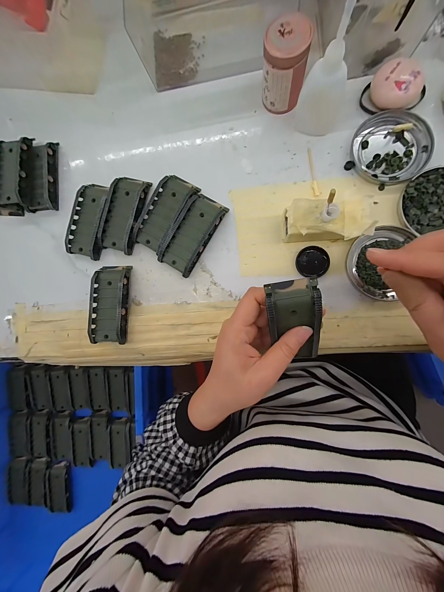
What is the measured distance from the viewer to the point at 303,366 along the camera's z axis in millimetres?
374

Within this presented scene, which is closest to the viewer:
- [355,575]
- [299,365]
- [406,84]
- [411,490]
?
[355,575]

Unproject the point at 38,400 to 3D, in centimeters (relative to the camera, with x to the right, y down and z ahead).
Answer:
(-40.0, 22.7, 48.9)

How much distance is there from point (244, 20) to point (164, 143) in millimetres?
175

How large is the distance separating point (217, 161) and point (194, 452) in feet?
1.12

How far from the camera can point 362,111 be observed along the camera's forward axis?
0.26 m

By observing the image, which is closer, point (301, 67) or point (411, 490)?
point (411, 490)

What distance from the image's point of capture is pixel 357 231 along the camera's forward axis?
219 millimetres

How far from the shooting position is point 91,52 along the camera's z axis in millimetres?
293

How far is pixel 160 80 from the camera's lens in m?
0.29

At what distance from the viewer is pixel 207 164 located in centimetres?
28.6

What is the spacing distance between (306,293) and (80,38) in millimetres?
411

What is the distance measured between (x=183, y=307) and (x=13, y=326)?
25.5cm

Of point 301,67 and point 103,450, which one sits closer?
point 301,67

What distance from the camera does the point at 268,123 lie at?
0.894 ft

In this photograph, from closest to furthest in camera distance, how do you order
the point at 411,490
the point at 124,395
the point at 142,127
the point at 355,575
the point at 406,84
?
1. the point at 355,575
2. the point at 411,490
3. the point at 406,84
4. the point at 142,127
5. the point at 124,395

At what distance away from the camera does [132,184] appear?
0.29 m

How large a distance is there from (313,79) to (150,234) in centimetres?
22.8

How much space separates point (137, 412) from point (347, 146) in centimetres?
49.6

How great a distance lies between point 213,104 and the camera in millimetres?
287

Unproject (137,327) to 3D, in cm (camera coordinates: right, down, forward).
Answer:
(-10.6, 4.0, 28.1)

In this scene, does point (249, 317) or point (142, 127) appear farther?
point (142, 127)

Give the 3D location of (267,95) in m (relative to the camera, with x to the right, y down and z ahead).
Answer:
(0.052, -0.230, 0.258)
